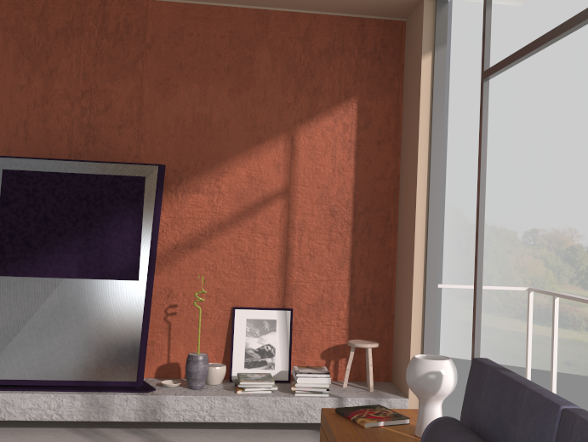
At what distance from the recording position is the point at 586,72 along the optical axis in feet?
68.8

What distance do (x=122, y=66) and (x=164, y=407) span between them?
254 cm

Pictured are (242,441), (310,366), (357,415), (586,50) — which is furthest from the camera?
(586,50)

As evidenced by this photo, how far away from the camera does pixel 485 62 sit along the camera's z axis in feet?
14.4

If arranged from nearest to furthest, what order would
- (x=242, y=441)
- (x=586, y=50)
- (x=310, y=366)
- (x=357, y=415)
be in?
(x=357, y=415) < (x=242, y=441) < (x=310, y=366) < (x=586, y=50)

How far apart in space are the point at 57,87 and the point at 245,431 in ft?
9.48

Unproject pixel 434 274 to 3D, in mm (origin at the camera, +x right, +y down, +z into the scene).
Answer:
(1003, 383, 5359)

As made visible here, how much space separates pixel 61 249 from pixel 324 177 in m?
2.00

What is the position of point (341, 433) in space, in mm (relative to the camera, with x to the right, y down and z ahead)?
(209, 920, 3315)

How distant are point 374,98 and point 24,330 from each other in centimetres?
308

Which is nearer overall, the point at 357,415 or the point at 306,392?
the point at 357,415

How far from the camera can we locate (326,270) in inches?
233

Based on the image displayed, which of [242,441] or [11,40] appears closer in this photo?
[242,441]

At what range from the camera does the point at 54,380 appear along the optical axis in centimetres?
528

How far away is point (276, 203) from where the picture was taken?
19.3 ft

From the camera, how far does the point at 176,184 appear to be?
19.1 feet

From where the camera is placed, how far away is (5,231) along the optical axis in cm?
531

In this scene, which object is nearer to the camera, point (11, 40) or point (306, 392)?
point (306, 392)

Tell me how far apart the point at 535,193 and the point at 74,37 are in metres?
18.2

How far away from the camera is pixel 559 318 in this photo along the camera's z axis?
69.7 ft

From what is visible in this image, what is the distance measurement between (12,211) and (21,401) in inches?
50.1

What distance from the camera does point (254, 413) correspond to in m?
5.28

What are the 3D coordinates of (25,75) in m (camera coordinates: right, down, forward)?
(-2.00, -1.09, 5.74)
